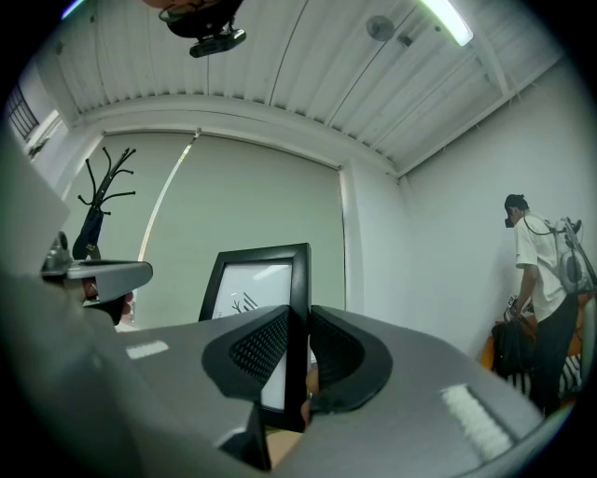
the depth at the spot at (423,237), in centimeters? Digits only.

139.2

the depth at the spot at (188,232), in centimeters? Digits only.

88.2

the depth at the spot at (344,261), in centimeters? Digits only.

126.9

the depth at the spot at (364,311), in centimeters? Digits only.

97.9

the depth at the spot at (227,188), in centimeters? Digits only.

107.8

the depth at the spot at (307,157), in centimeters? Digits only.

147.3

